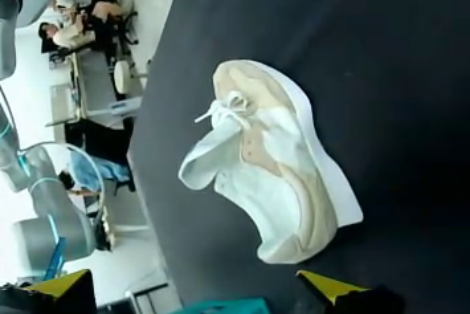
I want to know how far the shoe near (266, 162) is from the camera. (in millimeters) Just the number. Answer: 272
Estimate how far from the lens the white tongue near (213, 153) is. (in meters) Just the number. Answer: 0.278
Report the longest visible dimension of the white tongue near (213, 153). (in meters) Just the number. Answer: 0.081
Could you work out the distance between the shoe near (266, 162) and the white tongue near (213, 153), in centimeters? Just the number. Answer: 5.4
